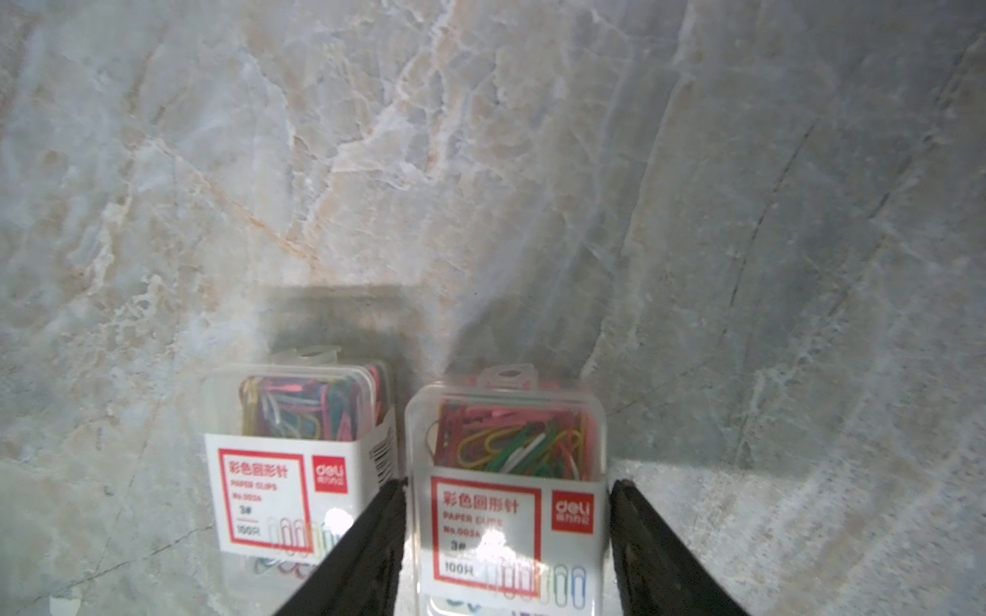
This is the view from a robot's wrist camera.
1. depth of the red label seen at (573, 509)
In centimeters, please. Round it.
8 cm
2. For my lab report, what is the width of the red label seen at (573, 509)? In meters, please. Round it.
0.01 m
